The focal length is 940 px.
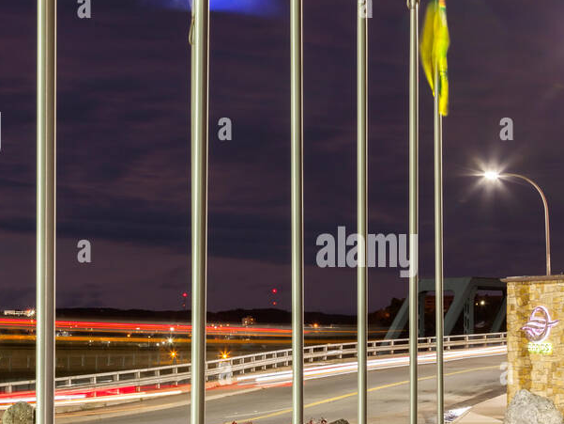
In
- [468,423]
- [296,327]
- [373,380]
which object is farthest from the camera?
[373,380]

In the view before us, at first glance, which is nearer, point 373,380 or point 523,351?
point 523,351

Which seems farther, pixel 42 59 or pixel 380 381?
pixel 380 381

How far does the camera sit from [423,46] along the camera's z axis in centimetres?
1801

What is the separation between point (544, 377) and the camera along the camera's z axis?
30639 millimetres

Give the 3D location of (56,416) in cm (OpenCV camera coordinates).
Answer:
(-821, 746, 3482)

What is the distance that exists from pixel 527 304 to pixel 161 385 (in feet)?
66.4

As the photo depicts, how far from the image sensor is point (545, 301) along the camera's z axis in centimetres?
3108

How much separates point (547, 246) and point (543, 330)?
5829mm

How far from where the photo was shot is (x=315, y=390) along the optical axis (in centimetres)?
4072

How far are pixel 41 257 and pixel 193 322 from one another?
2.37 meters

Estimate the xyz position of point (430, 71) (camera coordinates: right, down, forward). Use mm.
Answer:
(2805, -2629, 17906)

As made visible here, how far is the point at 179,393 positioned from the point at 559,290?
17.4 metres

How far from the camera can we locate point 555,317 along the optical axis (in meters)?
30.8

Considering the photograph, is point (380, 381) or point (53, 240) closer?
point (53, 240)

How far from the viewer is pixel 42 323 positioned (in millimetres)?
8059

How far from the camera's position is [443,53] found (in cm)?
1801

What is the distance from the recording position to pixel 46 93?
8601 mm

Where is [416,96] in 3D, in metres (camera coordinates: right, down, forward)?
(2.34, -2.00, 16.49)

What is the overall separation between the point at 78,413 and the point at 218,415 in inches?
233

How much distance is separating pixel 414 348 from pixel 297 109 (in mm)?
5740

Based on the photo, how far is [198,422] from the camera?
997 centimetres

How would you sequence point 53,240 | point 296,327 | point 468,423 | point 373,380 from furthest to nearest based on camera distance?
point 373,380, point 468,423, point 296,327, point 53,240
